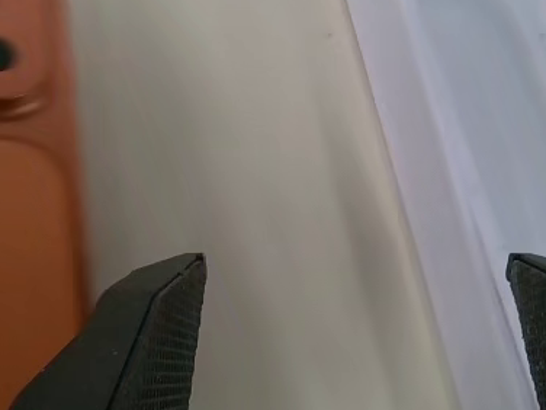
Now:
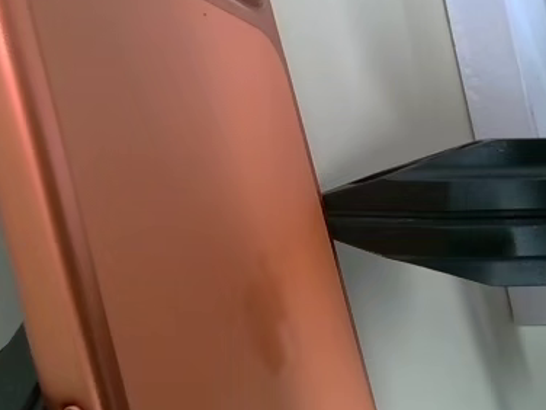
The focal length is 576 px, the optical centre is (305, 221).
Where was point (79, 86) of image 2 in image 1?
out of view
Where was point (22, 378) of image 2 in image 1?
on the gripper
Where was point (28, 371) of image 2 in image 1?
on the gripper
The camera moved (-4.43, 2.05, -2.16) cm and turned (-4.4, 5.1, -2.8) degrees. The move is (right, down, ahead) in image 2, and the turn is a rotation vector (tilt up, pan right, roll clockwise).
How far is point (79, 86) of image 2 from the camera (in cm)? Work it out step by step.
Same point in image 1: out of view, so can't triangulate
Depth by eye ~ 6.1 cm
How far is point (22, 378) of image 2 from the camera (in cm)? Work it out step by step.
Same point in image 1: it moves with the camera, so can't triangulate
Depth by eye ~ 6.6 cm
